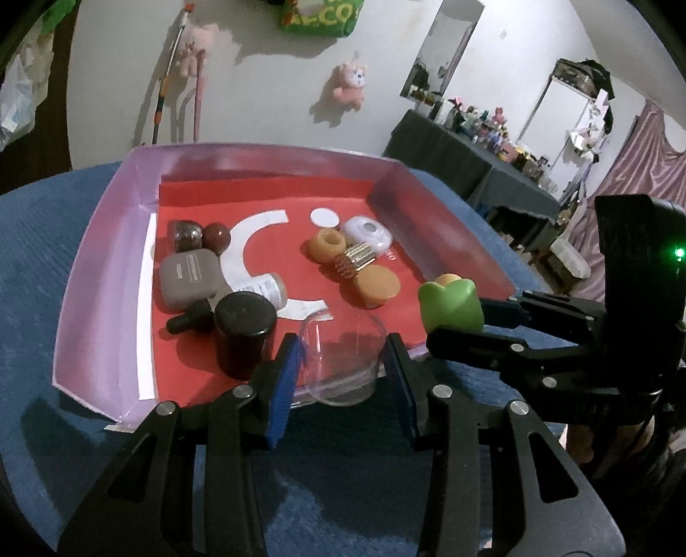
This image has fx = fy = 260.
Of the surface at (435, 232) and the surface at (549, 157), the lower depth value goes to the surface at (435, 232).
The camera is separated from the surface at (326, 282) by 0.228m.
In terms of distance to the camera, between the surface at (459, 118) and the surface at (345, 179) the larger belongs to the surface at (459, 118).
